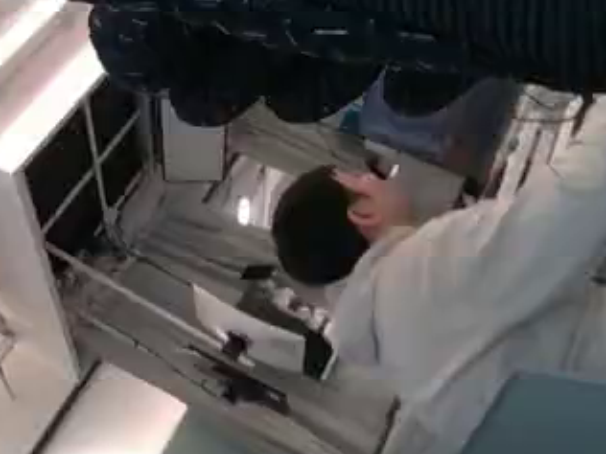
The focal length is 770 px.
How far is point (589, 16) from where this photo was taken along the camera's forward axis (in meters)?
0.069

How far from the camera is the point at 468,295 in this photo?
1129 millimetres

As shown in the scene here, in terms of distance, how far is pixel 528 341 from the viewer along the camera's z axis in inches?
45.84

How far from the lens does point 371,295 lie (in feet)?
4.029

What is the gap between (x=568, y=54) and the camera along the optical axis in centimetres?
7.1

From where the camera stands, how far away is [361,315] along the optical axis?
1.239 meters

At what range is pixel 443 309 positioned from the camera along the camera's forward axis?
3.779 ft

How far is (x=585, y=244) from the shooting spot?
1.057 meters

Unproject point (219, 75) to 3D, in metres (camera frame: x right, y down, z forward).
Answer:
(-0.014, -0.025, 0.126)

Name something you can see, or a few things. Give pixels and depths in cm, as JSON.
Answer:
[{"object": "seated person", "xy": [505, 292], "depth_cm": 110.8}]
